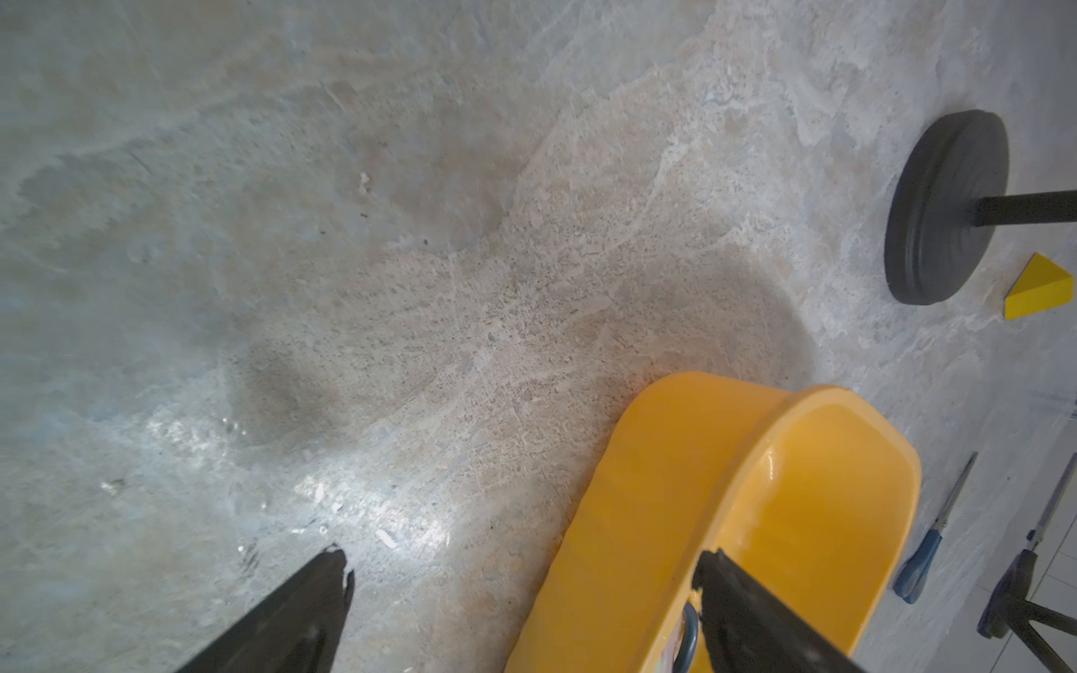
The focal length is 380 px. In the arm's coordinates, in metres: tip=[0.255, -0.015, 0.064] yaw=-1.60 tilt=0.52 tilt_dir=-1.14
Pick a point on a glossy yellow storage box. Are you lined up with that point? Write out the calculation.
Glossy yellow storage box: pixel (772, 475)
Spot straight below the gripper: (460, 463)
Error right in the image ≈ 0.185 m
Error up in the image ≈ -0.050 m
Image right, in the arm's axes = (cos(yaw), sin(yaw)) = (cos(-1.60), sin(-1.60)) = (-0.029, -1.000)
Image up, in the arm's axes = (-sin(yaw), cos(yaw)) = (1.000, -0.029)
Move = error right * image right + error up * image up = 0.185 * (-0.029, -1.000) + (-0.050) * (1.000, -0.029) = (-0.055, -0.184) m
Goal = tip + move = (0.255, -0.015) + (-0.055, -0.184) = (0.200, -0.199) m
Distance to move = sqrt((-0.055)^2 + (-0.184)^2) = 0.192 m
Lined up (within 0.02 m)? 0.192 >= 0.02, so no
